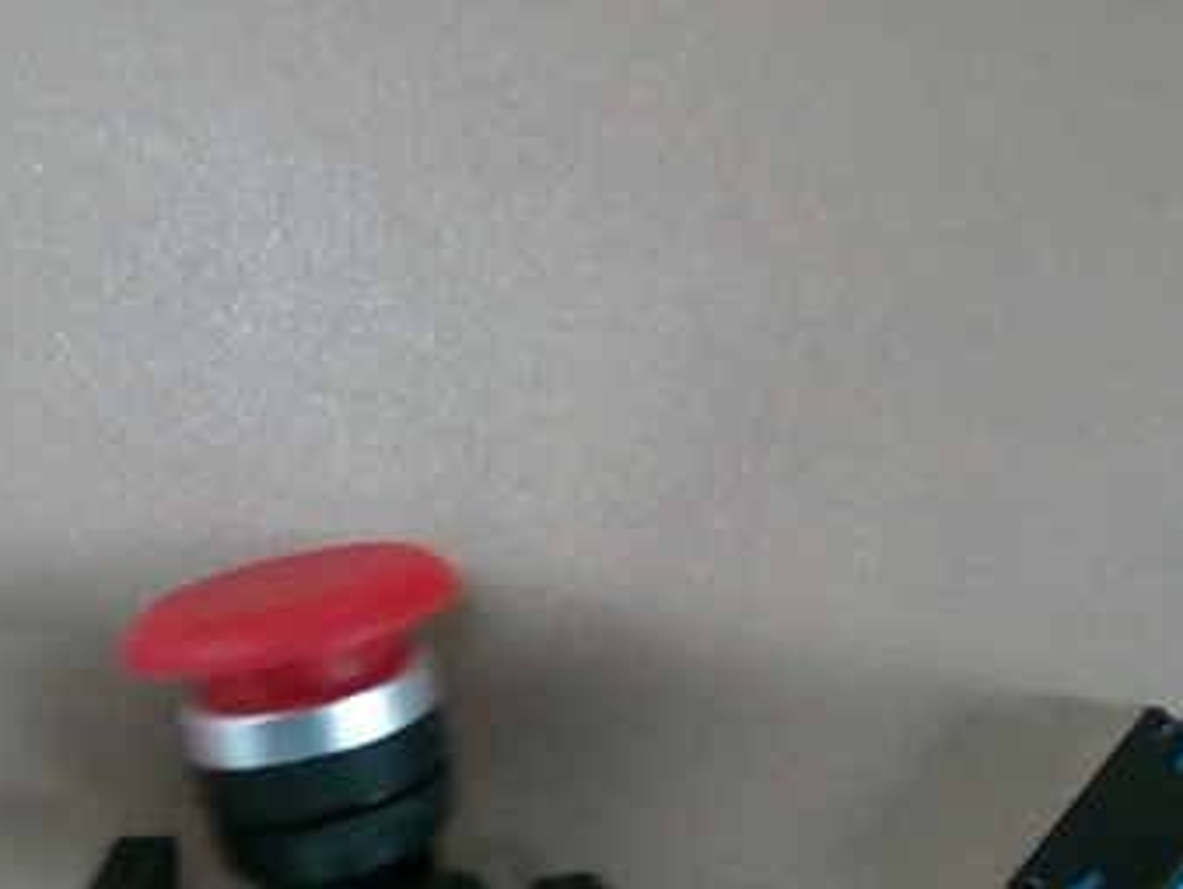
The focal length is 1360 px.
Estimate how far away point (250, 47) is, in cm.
17.7
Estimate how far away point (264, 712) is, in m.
0.139
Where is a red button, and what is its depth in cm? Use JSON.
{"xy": [306, 631], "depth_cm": 14.0}
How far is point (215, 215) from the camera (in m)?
0.175
